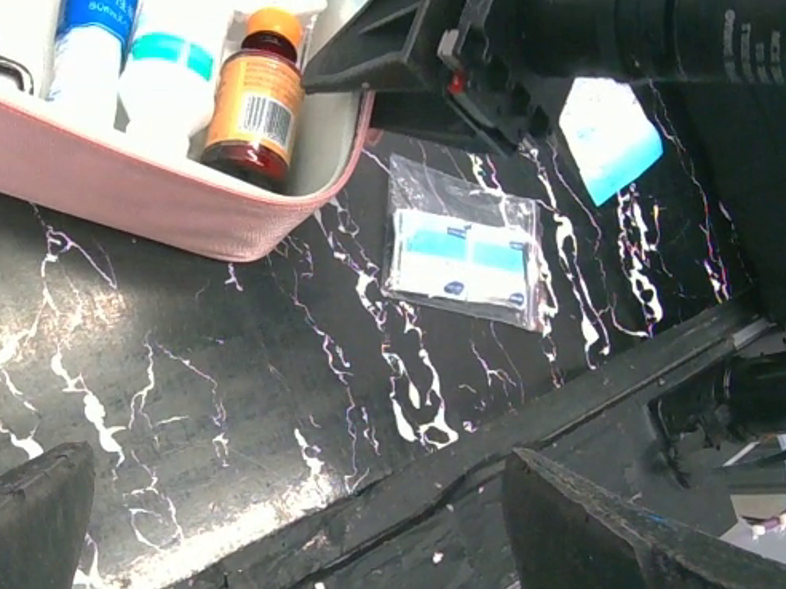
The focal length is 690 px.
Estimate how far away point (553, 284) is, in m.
0.479
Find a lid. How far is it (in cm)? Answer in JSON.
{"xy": [273, 19], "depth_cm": 35.7}
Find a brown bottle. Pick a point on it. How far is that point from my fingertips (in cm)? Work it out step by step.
Where the fingertips would meet: at (294, 459), depth ≈ 14.9 cm
Brown bottle: at (250, 138), depth ≈ 32.7 cm
Forward = object depth − fingertip depth = 32.7 − 14.9 = 17.8 cm
Right of the fingertips ≈ -2.4 cm
Down from the fingertips ≈ -13.1 cm
Total distance = √(forward² + right² + down²) = √(17.8² + (-2.4)² + (-13.1)²) = 22.2 cm
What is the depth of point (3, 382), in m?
0.306
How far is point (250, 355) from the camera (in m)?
0.363
